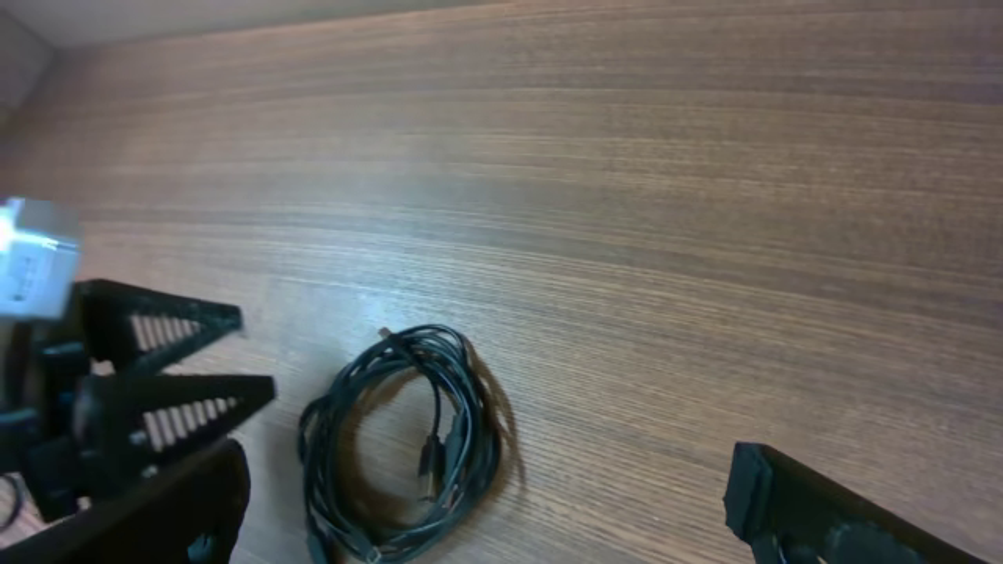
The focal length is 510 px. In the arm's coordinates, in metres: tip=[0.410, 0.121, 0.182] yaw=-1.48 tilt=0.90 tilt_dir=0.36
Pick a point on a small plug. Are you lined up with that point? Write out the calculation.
Small plug: at (433, 455)
Spot straight below the gripper: (617, 494)
Error right in the picture ≈ -0.095 m
Error up in the picture ≈ 0.021 m
Picture right, in the arm's axes = (cos(yaw), sin(yaw)) = (cos(-1.48), sin(-1.48)) = (0.091, -0.996)
Picture up, in the arm's axes = (-sin(yaw), cos(yaw)) = (0.996, 0.091)
Move = error right × picture right + error up × picture up = -0.095 × (0.091, -0.996) + 0.021 × (0.996, 0.091) = (0.012, 0.097) m
Target = tip + move = (0.410, 0.121) + (0.012, 0.097) = (0.422, 0.218) m
Distance to move = √(0.012² + 0.097²) = 0.098 m
Lined up (within 0.02 m)? 0.098 ≥ 0.02, so no
